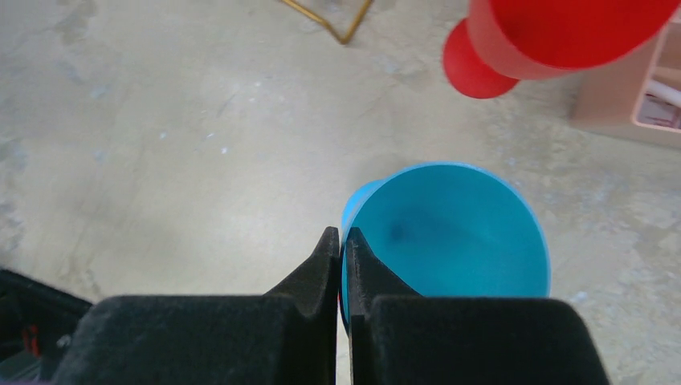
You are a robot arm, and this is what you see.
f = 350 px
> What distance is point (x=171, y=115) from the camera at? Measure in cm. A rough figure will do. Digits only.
36
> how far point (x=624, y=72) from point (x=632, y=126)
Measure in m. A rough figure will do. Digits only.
0.04
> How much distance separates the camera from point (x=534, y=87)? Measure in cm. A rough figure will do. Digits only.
30
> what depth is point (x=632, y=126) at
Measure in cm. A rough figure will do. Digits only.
23
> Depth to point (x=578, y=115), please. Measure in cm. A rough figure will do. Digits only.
29
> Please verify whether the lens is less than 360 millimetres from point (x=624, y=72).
yes
